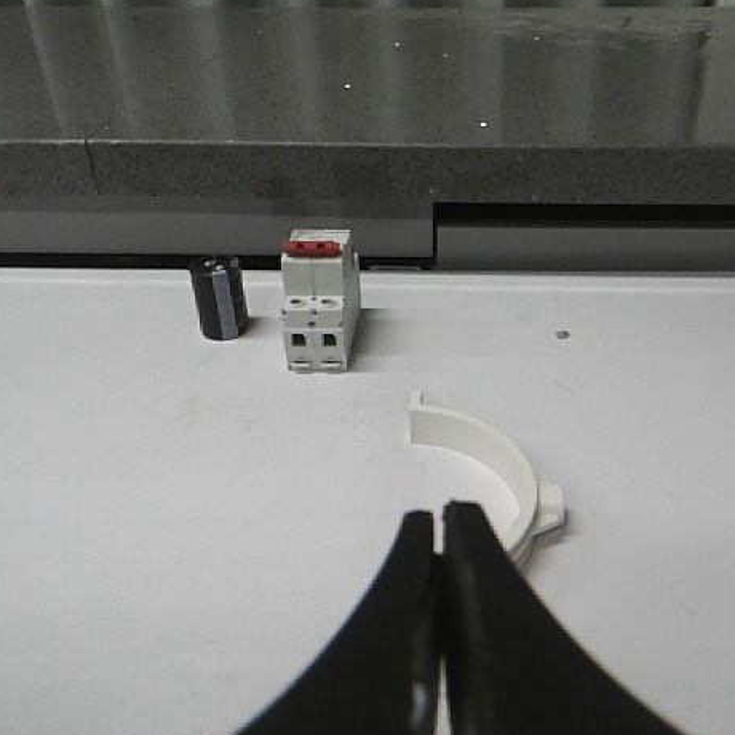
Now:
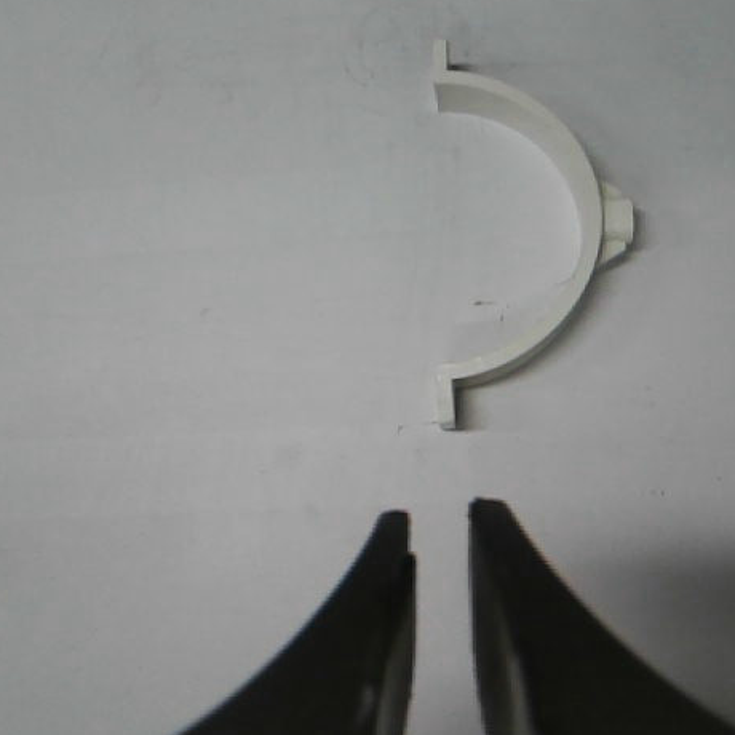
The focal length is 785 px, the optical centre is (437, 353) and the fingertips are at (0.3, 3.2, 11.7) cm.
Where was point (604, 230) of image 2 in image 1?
[538, 503]
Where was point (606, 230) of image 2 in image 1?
[540, 503]
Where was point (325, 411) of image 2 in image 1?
[270, 641]
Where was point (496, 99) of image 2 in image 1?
[458, 424]
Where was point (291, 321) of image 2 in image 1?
[257, 569]
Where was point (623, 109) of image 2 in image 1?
[556, 450]
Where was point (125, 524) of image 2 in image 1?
[39, 732]
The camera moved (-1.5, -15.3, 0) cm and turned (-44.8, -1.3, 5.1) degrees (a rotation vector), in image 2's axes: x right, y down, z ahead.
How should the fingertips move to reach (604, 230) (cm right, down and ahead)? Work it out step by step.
Same point in image 1: (538, 503)
Lens distortion: small
With the camera's turn undone = (538, 503) rotated by (44.8, 1.3, -5.1) degrees = (561, -190)
Shift in y = -190 − 230 = -420 px
Pixels from centre = -190 − 353 = -543 px
Depth = (focal length × move down − pixels from centre × move ahead) ÷ shift = (785 × (-15.3) − (-543) × 0) ÷ (-420) = (-12010.5 − 0) ÷ (-420) = -12010.5 ÷ (-420) = 28.6 cm
Right of the camera = (x − centre x) × depth ÷ focal length = (604 − 437) × 28.6 ÷ 785 = 6.1 cm
Down from the camera = (y − centre y) × depth ÷ focal length = (230 − 353) × 28.6 ÷ 785 = -4.5 cm
Offset = (right, down, depth) − fingertips = (6.1, -4.5, 28.6) − (0.3, 3.2, 11.7) = (5.8, -7.7, 16.9) cm
Would closing now pinch that exact spot? no
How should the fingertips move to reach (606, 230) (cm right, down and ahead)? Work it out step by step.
Same point in image 1: (540, 503)
Lens distortion: small
With the camera's turn undone = (540, 503) rotated by (44.8, 1.3, -5.1) degrees = (564, -190)
Shift in y = -190 − 230 = -420 px
Pixels from centre = -190 − 353 = -543 px
Depth = (focal length × move down − pixels from centre × move ahead) ÷ shift = (785 × (-15.3) − (-543) × 0) ÷ (-420) = (-12010.5 − 0) ÷ (-420) = -12010.5 ÷ (-420) = 28.6 cm
Right of the camera = (x − centre x) × depth ÷ focal length = (606 − 437) × 28.6 ÷ 785 = 6.2 cm
Down from the camera = (y − centre y) × depth ÷ focal length = (230 − 353) × 28.6 ÷ 785 = -4.5 cm
Offset = (right, down, depth) − fingertips = (6.2, -4.5, 28.6) − (0.3, 3.2, 11.7) = (5.9, -7.7, 16.9) cm
Would closing now pinch that exact spot? no
